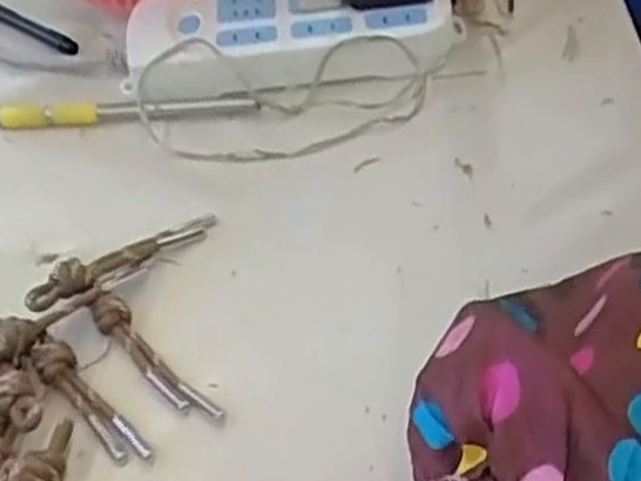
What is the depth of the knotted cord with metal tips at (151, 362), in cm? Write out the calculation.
Endpoints: (99, 293), (217, 422)
Actual span: about 7.2 cm
Span in the image = sqrt((217 - 99)^2 + (422 - 293)^2) = 175 px
Focal length: about 880 px
Depth = focal length * actual span / span in the image = 880 * 7.2 / 175 = 36.2 cm
